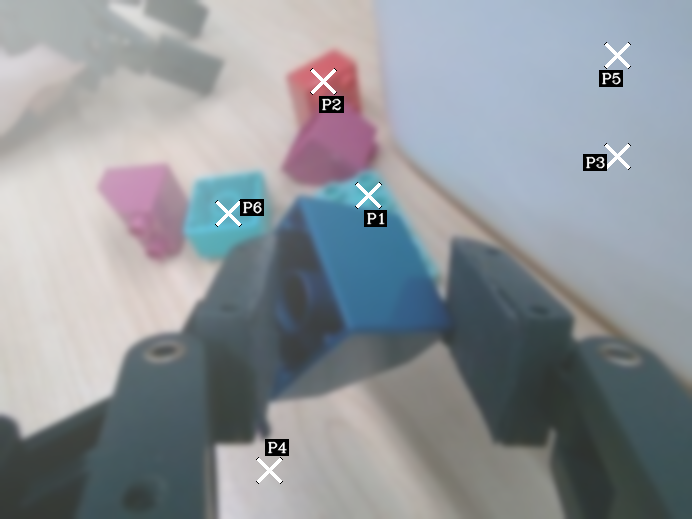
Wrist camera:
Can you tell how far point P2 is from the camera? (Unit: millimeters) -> 229 mm.
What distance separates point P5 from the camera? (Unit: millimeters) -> 103 mm.
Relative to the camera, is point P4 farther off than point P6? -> Nope.
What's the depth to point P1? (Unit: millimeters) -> 208 mm.
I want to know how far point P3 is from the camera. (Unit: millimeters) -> 118 mm.
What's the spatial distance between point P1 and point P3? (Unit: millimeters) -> 107 mm.
